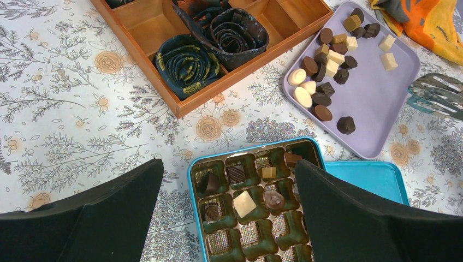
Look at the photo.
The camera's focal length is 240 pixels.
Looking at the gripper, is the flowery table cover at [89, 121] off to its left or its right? Left, that's it.
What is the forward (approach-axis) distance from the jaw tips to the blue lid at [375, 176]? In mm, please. It's 125 millimetres.
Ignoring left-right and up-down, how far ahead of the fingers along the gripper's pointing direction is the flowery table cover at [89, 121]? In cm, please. I'd say 13.8 centimetres.
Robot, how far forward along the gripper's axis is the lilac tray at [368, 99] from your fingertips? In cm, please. 26.2 centimetres ahead.
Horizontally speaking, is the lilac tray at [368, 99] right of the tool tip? yes
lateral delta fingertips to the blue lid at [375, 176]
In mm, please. Just about 253 millimetres to the right.
